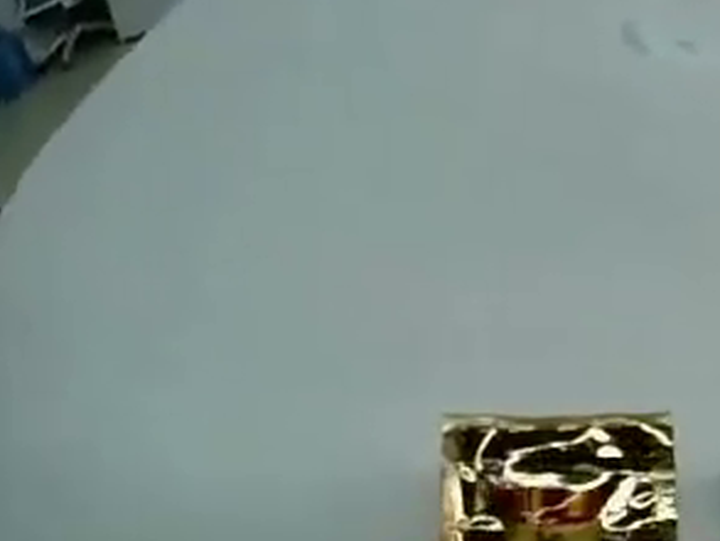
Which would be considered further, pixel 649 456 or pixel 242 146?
pixel 242 146

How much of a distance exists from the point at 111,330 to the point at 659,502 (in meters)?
0.223

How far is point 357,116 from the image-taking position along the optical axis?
0.924 ft

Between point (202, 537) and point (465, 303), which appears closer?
point (202, 537)

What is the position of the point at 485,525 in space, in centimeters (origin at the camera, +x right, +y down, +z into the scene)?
(2.8, 6.3, 11.5)

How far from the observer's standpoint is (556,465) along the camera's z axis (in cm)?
11.9

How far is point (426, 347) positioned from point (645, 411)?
80 millimetres

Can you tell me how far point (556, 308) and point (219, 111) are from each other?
0.241 meters

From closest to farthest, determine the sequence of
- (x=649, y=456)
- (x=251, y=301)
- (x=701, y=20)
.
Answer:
1. (x=649, y=456)
2. (x=251, y=301)
3. (x=701, y=20)

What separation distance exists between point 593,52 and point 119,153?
0.316 m

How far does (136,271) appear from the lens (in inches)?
9.36

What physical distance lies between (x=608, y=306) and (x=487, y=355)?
0.051 meters

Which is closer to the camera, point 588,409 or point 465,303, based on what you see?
point 588,409

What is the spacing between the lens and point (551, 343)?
0.570 feet

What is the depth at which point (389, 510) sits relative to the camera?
0.149m

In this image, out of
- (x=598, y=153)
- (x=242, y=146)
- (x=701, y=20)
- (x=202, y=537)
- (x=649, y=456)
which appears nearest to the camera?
(x=649, y=456)

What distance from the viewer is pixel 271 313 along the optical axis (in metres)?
0.205

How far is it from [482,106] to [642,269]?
13.2 centimetres

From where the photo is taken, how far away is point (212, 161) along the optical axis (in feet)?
0.918

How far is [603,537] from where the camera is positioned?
104mm

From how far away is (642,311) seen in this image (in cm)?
17.5

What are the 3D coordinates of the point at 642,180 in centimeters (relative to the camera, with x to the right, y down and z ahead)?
(13.1, -4.7, 22.0)

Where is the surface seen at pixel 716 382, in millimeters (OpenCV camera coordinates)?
(125, 39, 150)
